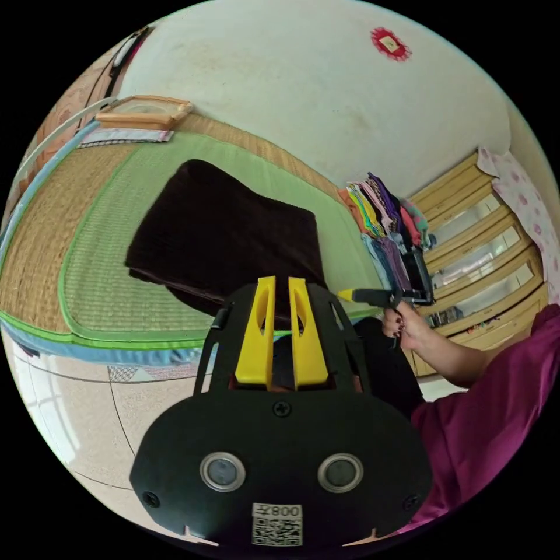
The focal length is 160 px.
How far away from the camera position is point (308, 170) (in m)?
1.171

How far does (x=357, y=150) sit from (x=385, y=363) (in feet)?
5.643

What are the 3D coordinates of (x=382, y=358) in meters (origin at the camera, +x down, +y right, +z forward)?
(0.270, 0.377, 0.516)

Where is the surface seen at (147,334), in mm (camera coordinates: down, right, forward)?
(109, -307, 289)

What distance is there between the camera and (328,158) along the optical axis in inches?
47.96

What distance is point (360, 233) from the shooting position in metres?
1.249

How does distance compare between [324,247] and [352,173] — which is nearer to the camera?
[324,247]

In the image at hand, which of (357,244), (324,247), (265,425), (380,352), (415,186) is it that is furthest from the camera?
(415,186)

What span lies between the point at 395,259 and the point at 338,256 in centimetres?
63.2

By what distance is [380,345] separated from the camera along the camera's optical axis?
22.42 inches

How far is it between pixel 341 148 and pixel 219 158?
1.182 meters

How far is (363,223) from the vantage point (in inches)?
50.70

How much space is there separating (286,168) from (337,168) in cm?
76.3

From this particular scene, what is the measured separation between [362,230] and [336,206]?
1.118 feet

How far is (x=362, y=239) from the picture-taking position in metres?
1.196

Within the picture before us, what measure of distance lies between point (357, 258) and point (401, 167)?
151.0 centimetres

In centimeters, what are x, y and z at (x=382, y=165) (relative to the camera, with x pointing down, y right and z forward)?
(-130.0, 108.4, 128.2)

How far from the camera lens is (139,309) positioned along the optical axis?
296 millimetres

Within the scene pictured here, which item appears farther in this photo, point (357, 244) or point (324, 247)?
point (357, 244)

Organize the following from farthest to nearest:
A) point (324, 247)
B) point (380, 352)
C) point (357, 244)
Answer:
point (357, 244) > point (324, 247) > point (380, 352)

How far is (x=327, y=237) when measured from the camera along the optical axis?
32.51 inches

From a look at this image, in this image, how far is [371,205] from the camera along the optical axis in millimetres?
1213

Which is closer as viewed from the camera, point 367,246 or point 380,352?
point 380,352
